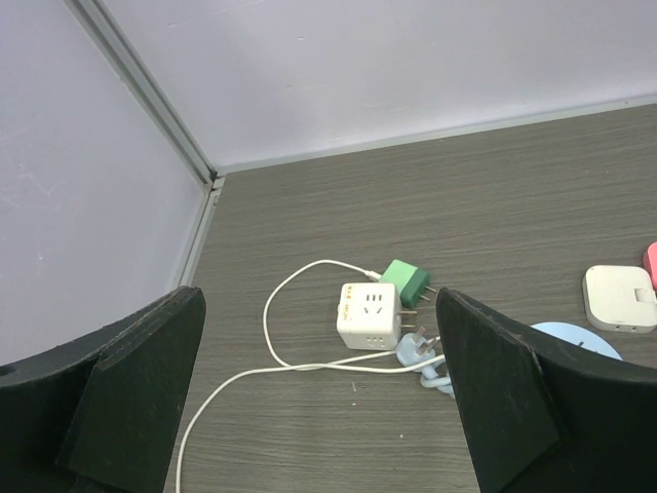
* **depth of the point at (339, 26):** 523 mm
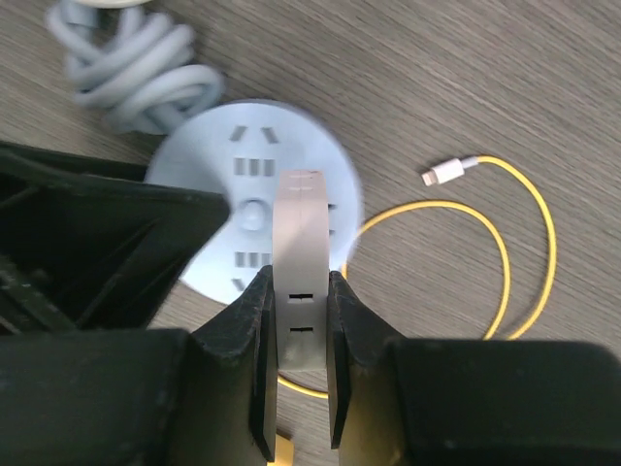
* **depth of the point at (551, 265):** 212 mm
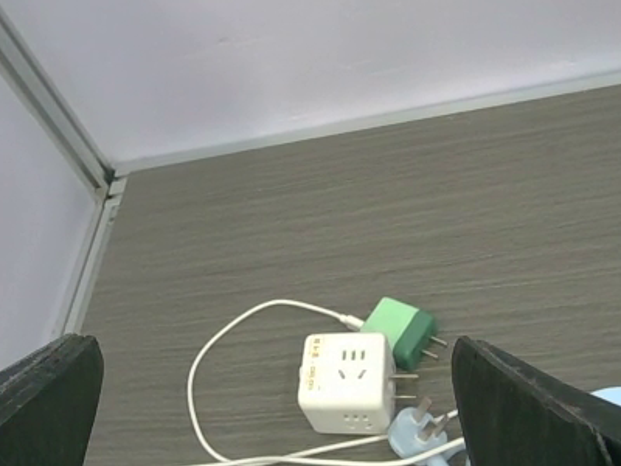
* **depth of the point at (78, 76):** 652 mm
